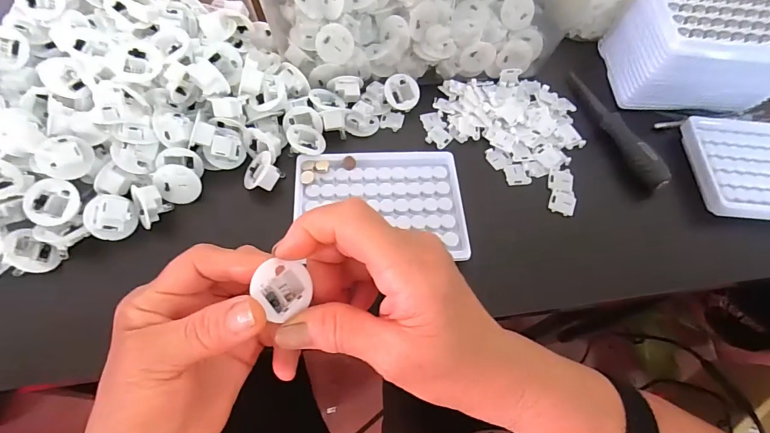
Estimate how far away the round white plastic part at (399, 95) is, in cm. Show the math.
Edges: (401, 73), (401, 111)
True size across the view ≈ 3.5 cm
Size in the image = 111 - 73 = 38 px
Focal length ≈ 390 px
Depth = focal length × true size / size in the image = 390 × 3.5 / 38 = 35.9 cm
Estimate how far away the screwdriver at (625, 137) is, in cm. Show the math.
Edges: (567, 78), (664, 184)
True size across the view ≈ 13.3 cm
Size in the image = √((664 - 567)² + (184 - 78)²) = 144 px
Depth = focal length × true size / size in the image = 390 × 13.3 / 144 = 36.0 cm
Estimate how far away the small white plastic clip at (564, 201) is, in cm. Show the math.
Edges: (548, 203), (576, 203)
True size across the view ≈ 2.3 cm
Size in the image = 576 - 548 = 28 px
Depth = focal length × true size / size in the image = 390 × 2.3 / 28 = 32.0 cm
